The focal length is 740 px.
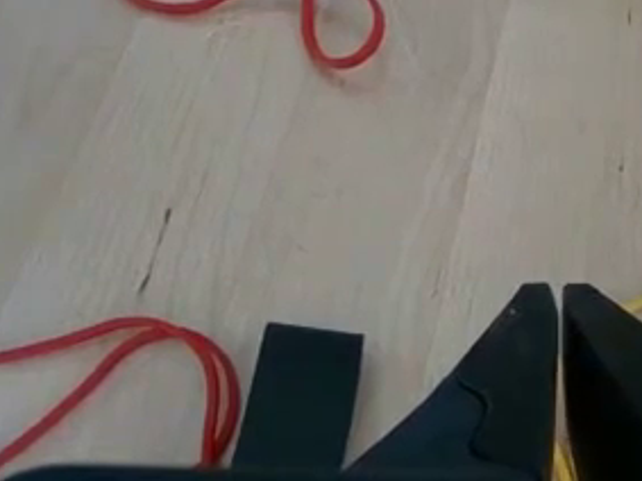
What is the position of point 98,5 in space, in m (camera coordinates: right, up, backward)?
(-0.057, 0.062, -0.204)

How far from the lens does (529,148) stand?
0.178 metres

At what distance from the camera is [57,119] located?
19.3 centimetres

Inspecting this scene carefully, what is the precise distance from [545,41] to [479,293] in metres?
0.073

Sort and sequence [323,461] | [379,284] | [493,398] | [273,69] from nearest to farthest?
1. [493,398]
2. [323,461]
3. [379,284]
4. [273,69]

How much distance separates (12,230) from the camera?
18.4 centimetres

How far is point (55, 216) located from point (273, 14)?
0.242 feet

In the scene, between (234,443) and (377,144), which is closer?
(234,443)

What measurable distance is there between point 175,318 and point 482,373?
0.109 m

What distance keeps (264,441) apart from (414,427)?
0.089m

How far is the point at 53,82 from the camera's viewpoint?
197mm

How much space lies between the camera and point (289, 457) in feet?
0.485

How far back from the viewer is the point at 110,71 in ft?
0.645

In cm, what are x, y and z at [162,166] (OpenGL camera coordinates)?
(-3.7, 1.8, -18.6)

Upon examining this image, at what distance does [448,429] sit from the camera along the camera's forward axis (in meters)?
0.064

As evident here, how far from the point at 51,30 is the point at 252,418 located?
0.385 feet

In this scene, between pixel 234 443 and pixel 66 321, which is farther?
pixel 66 321

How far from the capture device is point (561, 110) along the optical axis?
0.181 metres

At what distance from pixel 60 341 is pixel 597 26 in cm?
15.4

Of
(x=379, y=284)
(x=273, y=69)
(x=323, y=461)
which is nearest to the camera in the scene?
(x=323, y=461)

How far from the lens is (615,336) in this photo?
8.1 cm

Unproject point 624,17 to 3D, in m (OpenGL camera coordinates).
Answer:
(0.084, 0.062, -0.189)

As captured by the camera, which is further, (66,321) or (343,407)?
(66,321)
